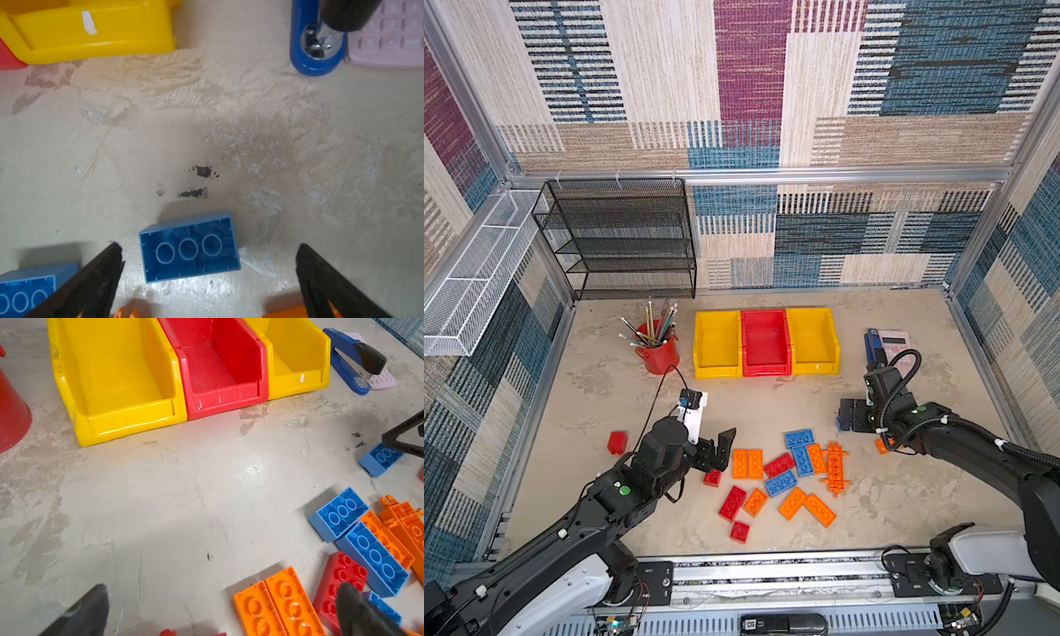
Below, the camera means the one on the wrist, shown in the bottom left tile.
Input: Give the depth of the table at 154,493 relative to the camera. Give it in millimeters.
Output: 261 millimeters.
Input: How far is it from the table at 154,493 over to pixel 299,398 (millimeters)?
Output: 279 millimeters.
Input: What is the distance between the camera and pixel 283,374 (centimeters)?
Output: 39.7 centimeters.
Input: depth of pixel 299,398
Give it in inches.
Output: 14.8 inches.
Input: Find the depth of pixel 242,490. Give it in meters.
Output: 0.279 meters.
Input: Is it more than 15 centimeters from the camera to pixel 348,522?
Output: Yes.
